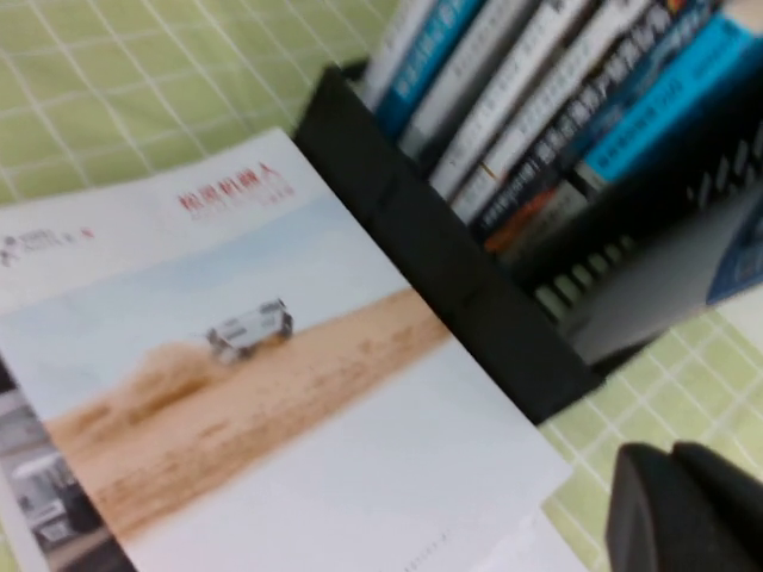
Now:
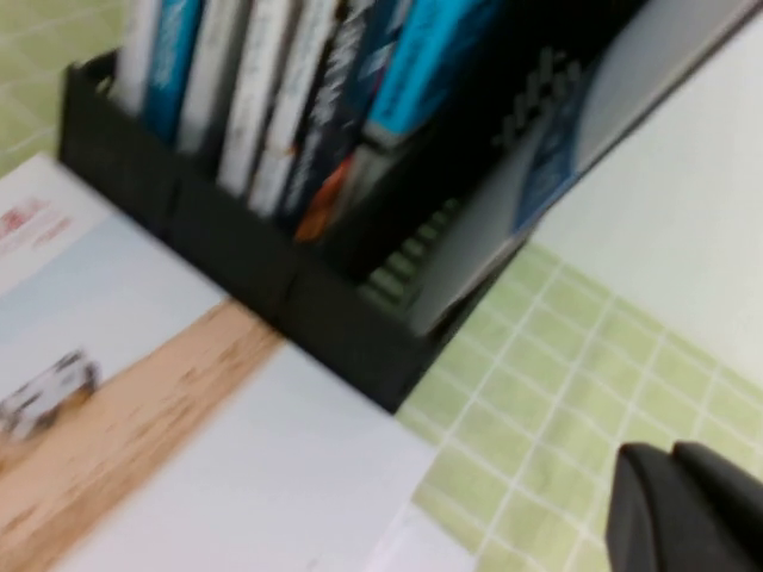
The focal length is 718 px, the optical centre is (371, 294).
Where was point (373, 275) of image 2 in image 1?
[538, 293]
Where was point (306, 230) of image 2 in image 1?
[493, 241]
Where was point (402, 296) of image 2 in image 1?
[563, 319]
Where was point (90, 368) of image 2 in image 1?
[287, 318]
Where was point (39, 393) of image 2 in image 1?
[245, 329]
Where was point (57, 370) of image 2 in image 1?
[260, 312]
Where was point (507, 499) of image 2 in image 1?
hidden
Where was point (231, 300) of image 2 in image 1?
[412, 291]
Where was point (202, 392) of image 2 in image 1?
[372, 365]
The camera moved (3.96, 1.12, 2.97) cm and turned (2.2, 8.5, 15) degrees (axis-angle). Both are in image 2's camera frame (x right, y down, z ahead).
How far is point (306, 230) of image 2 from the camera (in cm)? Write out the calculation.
In image 1: (493, 241)
Lens distortion: small
Corrected for the turn = (493, 241) rotated by (-2.2, -8.5, -15) degrees = (372, 253)
Disparity in x = 372 − 306 = 66 px
Pixels from centre = 372 − 371 = 1 px
Depth = (focal length × move right − pixels from centre × move ahead) ÷ disparity = (718 × 3.96 − 1 × 2.97) ÷ 66 = (2843.28 − 2.97) ÷ 66 = 2840.31 ÷ 66 = 43.0 cm
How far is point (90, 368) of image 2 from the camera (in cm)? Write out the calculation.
In image 1: (287, 318)
Lens distortion: small
Corrected for the turn = (287, 318) rotated by (-2.2, -8.5, -15) degrees = (190, 382)
Disparity in x = 190 − 90 = 100 px
Pixels from centre = 190 − 371 = -181 px
Depth = (focal length × move right − pixels from centre × move ahead) ÷ disparity = (718 × 3.96 − (-181) × 2.97) ÷ 100 = (2843.28 − (-537.57)) ÷ 100 = 3380.85 ÷ 100 = 33.8 cm
